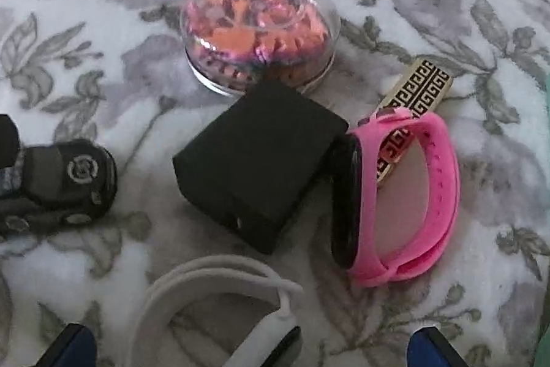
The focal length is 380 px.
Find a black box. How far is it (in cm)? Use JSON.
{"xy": [259, 166], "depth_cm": 11.7}
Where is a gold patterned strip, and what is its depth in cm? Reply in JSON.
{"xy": [419, 86], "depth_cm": 14.7}
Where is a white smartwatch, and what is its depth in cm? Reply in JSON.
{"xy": [217, 348], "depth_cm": 12.4}
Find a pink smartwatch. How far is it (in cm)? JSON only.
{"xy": [407, 203], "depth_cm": 14.3}
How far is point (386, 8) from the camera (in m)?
0.185
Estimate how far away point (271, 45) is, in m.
0.134
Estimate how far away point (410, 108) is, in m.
0.142
